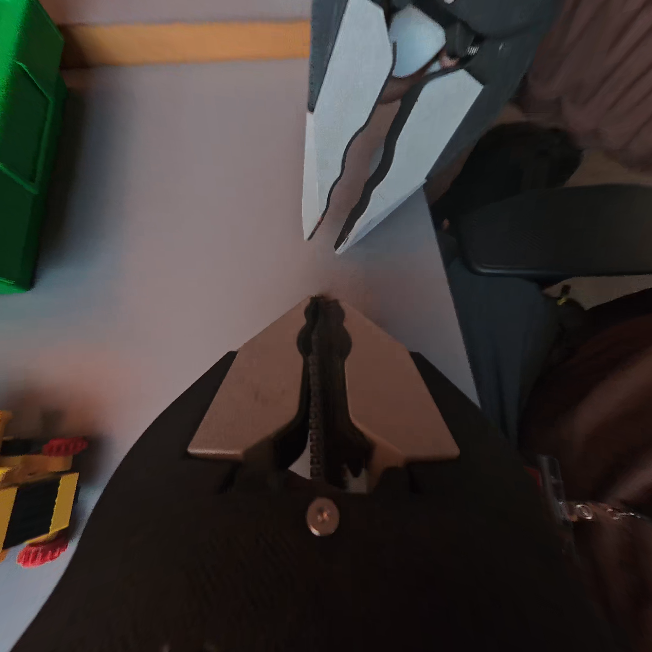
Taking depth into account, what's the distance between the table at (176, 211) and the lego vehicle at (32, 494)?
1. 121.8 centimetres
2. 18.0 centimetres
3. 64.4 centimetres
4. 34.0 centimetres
2
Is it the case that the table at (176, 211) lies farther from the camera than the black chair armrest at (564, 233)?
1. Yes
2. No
2
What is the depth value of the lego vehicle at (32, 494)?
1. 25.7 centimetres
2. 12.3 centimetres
2
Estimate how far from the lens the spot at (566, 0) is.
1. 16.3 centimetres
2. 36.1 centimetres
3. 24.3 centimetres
1
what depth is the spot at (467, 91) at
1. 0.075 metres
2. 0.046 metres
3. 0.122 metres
3
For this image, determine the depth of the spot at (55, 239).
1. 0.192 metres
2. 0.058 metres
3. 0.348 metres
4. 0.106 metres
1
